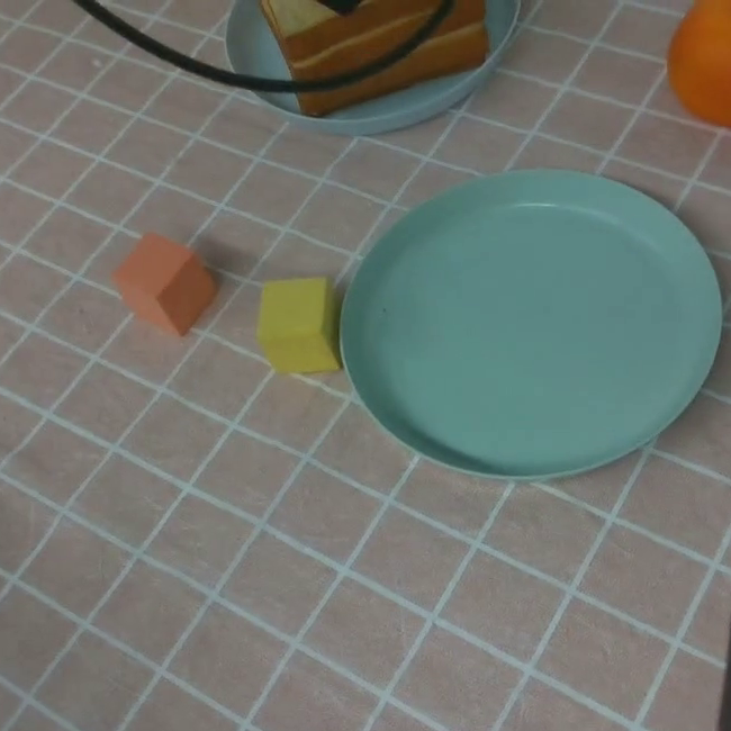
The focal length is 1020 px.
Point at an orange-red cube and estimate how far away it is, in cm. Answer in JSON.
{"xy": [164, 282], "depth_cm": 53.3}
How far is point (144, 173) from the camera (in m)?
0.632
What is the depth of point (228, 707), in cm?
45.0
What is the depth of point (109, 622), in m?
0.481
